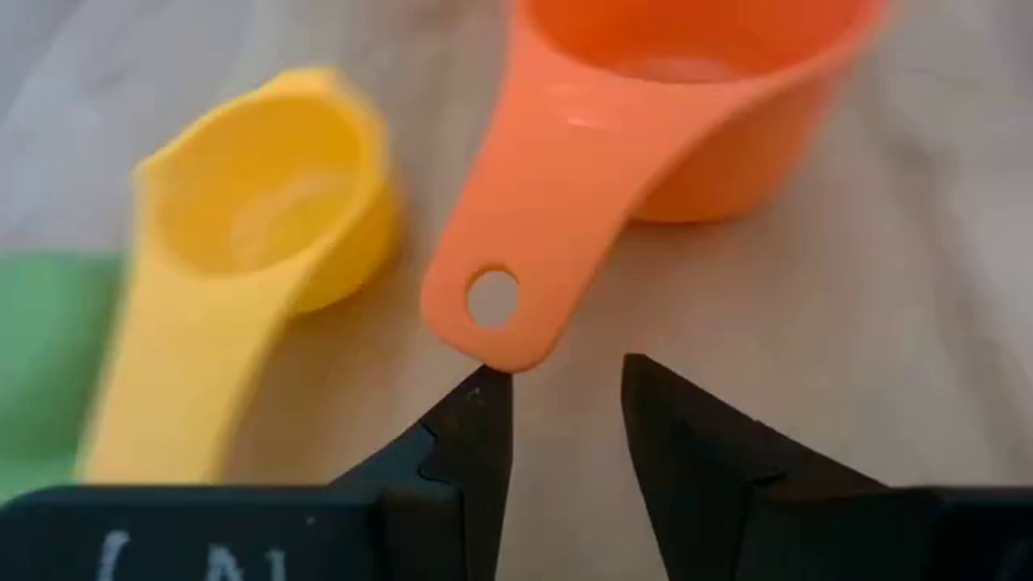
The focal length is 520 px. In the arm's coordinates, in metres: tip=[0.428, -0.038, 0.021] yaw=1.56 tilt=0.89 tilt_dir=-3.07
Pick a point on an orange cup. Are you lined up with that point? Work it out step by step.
Orange cup: pixel (665, 97)
Spot straight below the gripper: (568, 386)
Gap right in the image ≈ 0.022 m
Gap up in the image ≈ 0.043 m
Image right, in the arm's axes = (cos(yaw), sin(yaw)) = (cos(1.56), sin(1.56)) = (0.011, 1.000)
Image up, in the arm's axes = (-sin(yaw), cos(yaw)) = (-1.000, 0.011)
Move = gap right × image right + gap up × image up = 0.022 × (0.011, 1.000) + 0.043 × (-1.000, 0.011) = (-0.043, 0.022) m
Target = tip + move = (0.428, -0.038) + (-0.043, 0.022) = (0.385, -0.016) m
Length of the move = √((-0.043)² + 0.022²) = 0.048 m
Lined up (within 0.02 m)? 0.048 ≥ 0.02, so no
